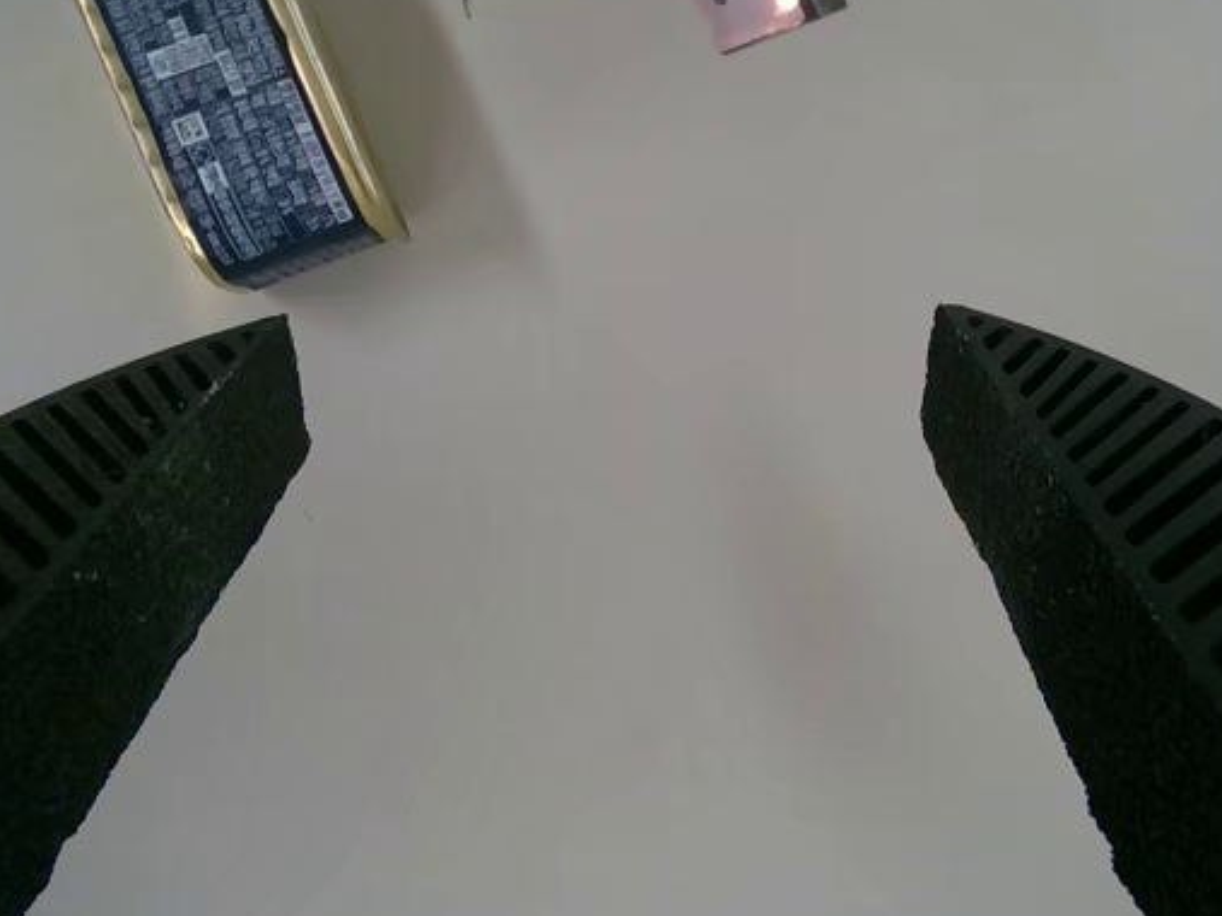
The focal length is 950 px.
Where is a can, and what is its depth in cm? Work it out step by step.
Location: (201, 25)
Endpoints: (135, 136), (326, 55)
Span in pixels = sqrt((326 - 135)**2 + (136 - 55)**2) = 207 px
Real span ~ 5.1 cm
Distance from the camera = focal length * real span / span in pixels = 950 * 5.1 / 207 = 23.4 cm
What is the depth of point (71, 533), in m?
0.082
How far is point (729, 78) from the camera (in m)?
0.321
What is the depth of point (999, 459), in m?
0.104
